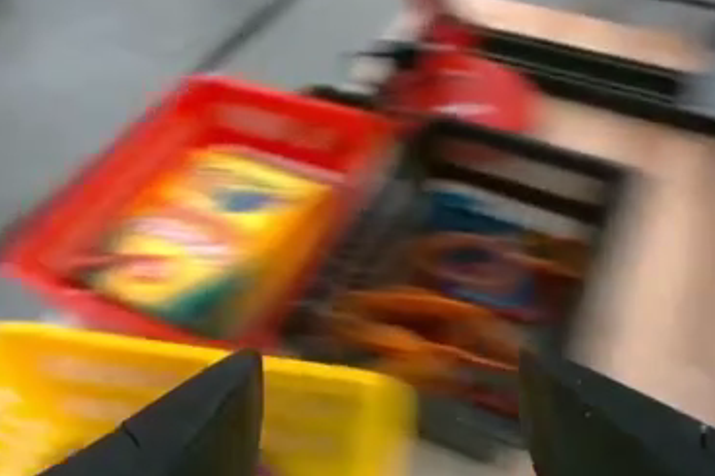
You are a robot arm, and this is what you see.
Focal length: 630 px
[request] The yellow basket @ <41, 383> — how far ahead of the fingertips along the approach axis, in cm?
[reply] About 11.1 cm, forward only.
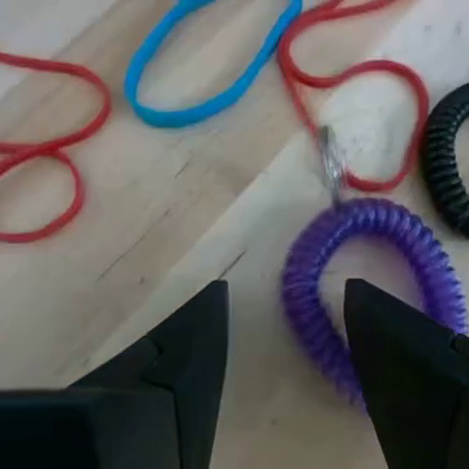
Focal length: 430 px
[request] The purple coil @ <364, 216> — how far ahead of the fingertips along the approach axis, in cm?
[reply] About 1.4 cm, forward only.
